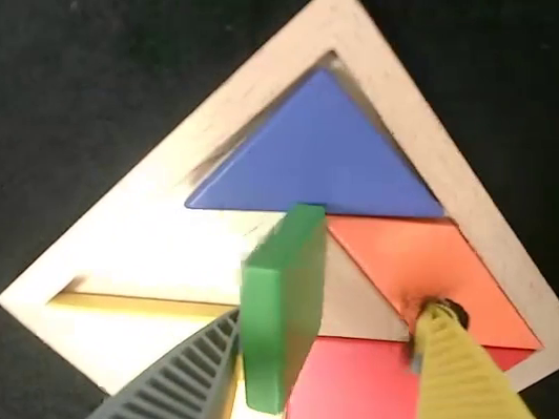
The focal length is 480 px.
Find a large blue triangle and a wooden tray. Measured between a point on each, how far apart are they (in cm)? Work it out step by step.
Large blue triangle: at (317, 158), depth ~ 11.7 cm
Wooden tray: at (457, 205), depth ~ 12.0 cm
Difference across the image ~ 3.7 cm
Depth difference = 12.0 - 11.7 = 0.3 cm
Straight-line distance = sqrt(difference across the image**2 + depth difference**2) = sqrt(3.7**2 + 0.3**2) = 3.7 cm
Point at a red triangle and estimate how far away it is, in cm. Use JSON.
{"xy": [344, 410], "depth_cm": 14.6}
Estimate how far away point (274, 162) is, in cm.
11.8
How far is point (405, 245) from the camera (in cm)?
12.4
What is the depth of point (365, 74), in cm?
10.8
